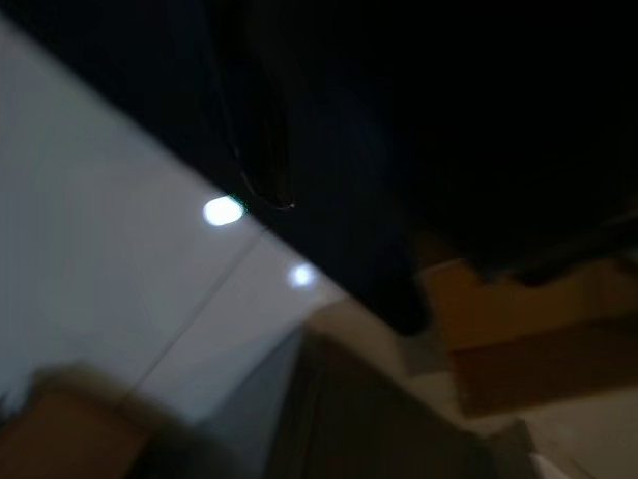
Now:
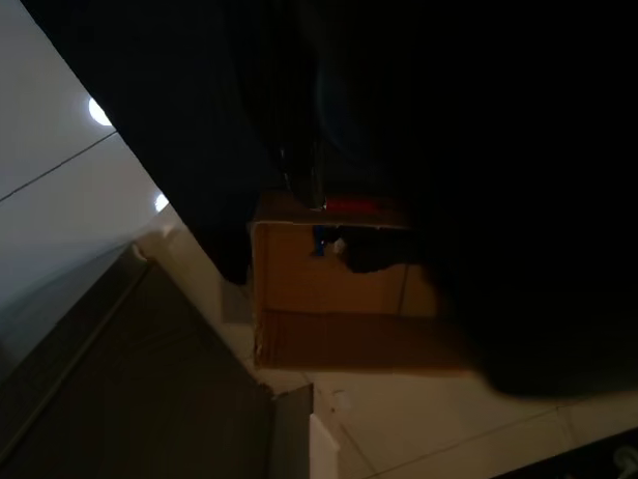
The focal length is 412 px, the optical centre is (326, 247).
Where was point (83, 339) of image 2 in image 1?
[301, 434]
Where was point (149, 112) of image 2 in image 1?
[286, 201]
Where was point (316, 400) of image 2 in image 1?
[534, 437]
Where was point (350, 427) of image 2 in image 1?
[583, 459]
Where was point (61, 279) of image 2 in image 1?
[253, 375]
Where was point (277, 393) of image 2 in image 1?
[485, 437]
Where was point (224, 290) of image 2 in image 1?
[401, 345]
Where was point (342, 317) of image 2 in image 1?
[535, 339]
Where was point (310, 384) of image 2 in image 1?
[519, 421]
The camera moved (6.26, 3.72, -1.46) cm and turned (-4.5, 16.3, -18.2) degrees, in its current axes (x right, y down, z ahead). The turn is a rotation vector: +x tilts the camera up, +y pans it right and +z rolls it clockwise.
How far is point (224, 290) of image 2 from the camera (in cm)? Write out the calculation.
Same point in image 1: (401, 345)
Lens distortion: small
With the camera's turn undone = (401, 345) rotated by (4.5, -16.3, 18.2) degrees = (256, 311)
Parallax in x = 256 - 224 = 32 px
Pixels from centre = 256 - 326 = -70 px
Depth = (focal length · move right - pixels from centre · move ahead) / parallax = (412 · 6.26 - (-70) · (-1.46)) / 32 = (2579.12 - 102.2) / 32 = 2476.92 / 32 = 77.4 cm
